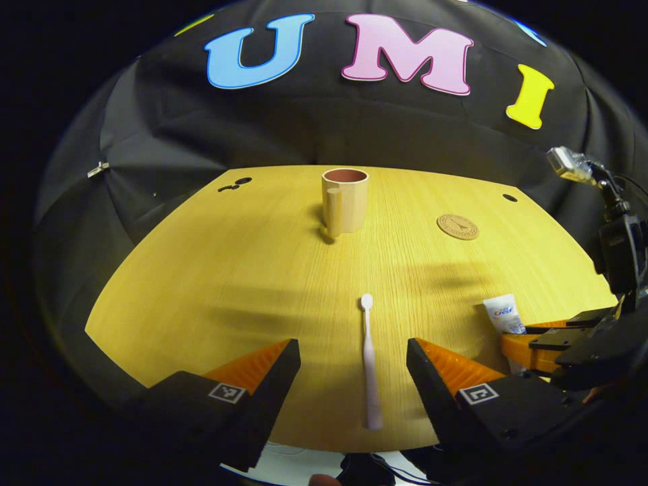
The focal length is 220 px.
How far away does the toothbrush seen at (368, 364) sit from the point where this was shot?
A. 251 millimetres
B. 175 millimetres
B
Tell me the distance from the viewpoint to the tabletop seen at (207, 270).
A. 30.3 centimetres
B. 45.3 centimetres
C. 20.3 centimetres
A
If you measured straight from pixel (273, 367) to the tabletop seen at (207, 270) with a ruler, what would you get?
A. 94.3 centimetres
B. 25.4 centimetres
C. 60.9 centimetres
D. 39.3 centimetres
B
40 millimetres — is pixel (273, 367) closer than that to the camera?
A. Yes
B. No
B
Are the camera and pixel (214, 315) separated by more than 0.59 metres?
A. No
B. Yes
A
